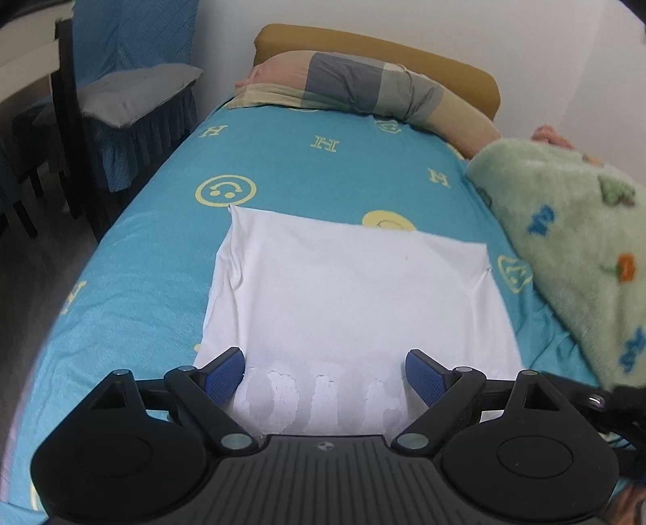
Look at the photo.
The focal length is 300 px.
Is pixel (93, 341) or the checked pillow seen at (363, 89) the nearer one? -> pixel (93, 341)
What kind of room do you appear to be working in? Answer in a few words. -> A bedroom
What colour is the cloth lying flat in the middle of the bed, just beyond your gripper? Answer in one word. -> White
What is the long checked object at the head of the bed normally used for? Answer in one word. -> Sleeping
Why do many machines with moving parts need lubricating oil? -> Oil reduces friction between the moving parts, which cuts down on wear and heat.
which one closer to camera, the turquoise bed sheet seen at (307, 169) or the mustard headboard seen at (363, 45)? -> the turquoise bed sheet
